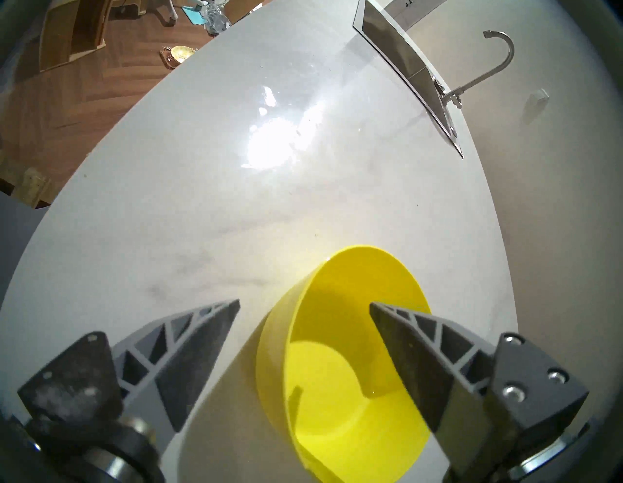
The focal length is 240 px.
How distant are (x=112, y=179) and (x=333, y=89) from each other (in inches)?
9.70

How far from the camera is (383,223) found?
0.23m

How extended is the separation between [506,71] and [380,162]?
1540 millimetres

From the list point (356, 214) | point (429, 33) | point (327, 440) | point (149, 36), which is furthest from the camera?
point (429, 33)

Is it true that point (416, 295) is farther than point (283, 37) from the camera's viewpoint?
No

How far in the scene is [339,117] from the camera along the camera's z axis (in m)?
0.24

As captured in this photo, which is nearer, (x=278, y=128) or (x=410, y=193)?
(x=278, y=128)

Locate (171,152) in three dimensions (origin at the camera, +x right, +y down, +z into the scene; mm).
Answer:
(-75, -47, 122)

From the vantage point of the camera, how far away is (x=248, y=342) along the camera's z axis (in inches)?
4.66

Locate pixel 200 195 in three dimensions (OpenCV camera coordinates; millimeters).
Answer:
(-59, -23, 126)

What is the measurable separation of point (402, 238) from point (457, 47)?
2097 millimetres

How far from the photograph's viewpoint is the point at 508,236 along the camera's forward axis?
2.740ft

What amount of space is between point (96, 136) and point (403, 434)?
1.30m

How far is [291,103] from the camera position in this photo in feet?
0.66

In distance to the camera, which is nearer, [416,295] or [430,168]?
[416,295]

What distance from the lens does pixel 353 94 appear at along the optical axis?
28.8cm

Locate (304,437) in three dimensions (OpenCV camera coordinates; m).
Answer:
(-0.002, 0.106, 0.113)

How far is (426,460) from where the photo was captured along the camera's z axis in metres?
0.17

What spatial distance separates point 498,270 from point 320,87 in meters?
0.58

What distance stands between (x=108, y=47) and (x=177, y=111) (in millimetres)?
1569

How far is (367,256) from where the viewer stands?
13.1 centimetres

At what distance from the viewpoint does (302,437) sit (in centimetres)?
11.2

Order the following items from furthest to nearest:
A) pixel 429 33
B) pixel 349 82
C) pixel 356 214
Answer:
pixel 429 33
pixel 349 82
pixel 356 214
